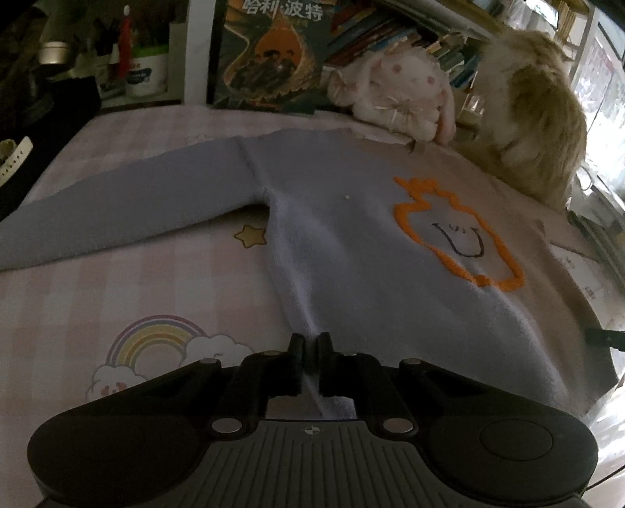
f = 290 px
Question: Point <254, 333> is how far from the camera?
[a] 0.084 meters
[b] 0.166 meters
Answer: b

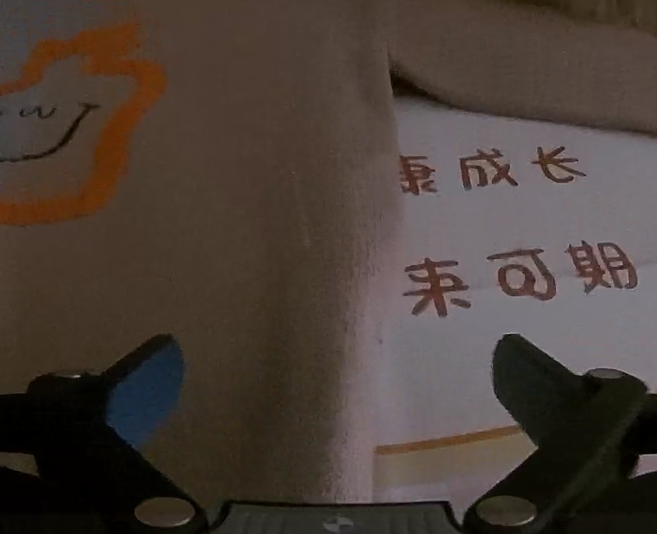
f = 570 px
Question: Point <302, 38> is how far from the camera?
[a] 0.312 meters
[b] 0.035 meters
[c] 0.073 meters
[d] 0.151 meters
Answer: a

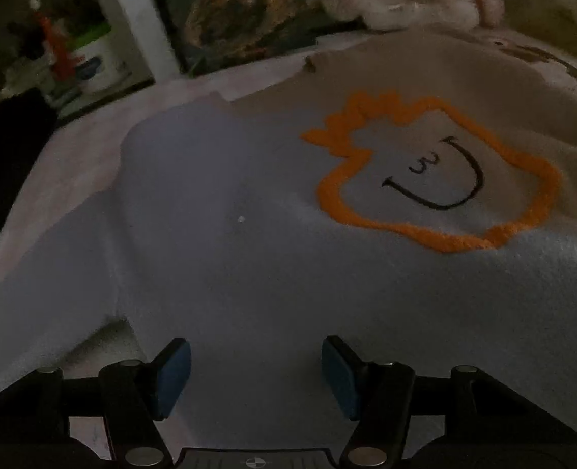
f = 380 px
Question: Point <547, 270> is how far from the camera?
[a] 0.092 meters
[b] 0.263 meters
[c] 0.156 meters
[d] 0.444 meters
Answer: c

